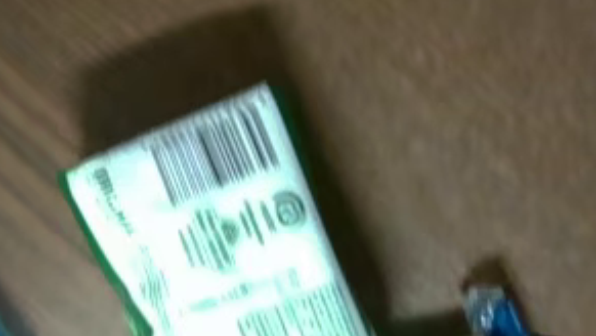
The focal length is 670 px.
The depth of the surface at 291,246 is 5.9 inches.
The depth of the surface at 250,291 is 5.9 inches.
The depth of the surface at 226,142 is 5.9 inches.
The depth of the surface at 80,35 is 6.6 inches.
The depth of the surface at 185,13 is 6.7 inches.
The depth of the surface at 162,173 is 5.8 inches.
